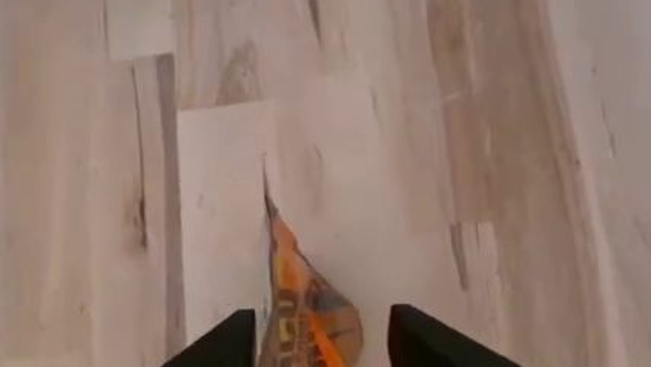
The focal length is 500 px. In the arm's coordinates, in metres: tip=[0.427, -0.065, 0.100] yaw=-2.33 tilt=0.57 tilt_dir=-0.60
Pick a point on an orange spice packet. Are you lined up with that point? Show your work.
Orange spice packet: pixel (312, 343)
Spot straight below the gripper: (333, 337)
Gap right in the picture ≈ -0.007 m
Gap up in the picture ≈ -0.003 m
Picture right, in the arm's axes = (cos(yaw), sin(yaw)) = (cos(-2.33), sin(-2.33)) = (-0.688, -0.725)
Picture up, in the arm's axes = (-sin(yaw), cos(yaw)) = (0.725, -0.688)
Move = gap right × picture right + gap up × picture up = -0.007 × (-0.688, -0.725) + (-0.003) × (0.725, -0.688) = (0.003, 0.007) m
Goal = tip + move = (0.427, -0.065) + (0.003, 0.007) = (0.430, -0.058) m
Length of the move = √(0.003² + 0.007²) = 0.008 m
Lined up (within 0.02 m)? 0.008 < 0.02, so yes
